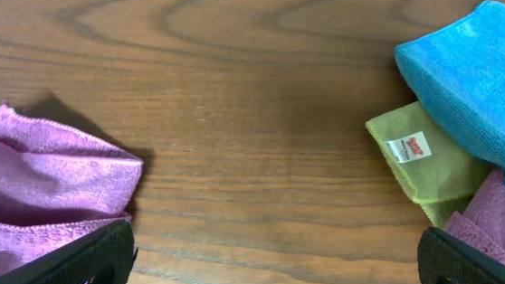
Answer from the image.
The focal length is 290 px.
Ignoring left-right and up-down, how far ahead of the fingers along the gripper's axis is the cloth @ (441, 178) in centimetres? -> Approximately 13.6 centimeters
from the fingertips, is the white tag under 8 centimeters away
(yes/no) -> No
Lateral offset, tool tip to the cloth @ (441, 178) in centimetres? -> 13.7 centimeters to the right
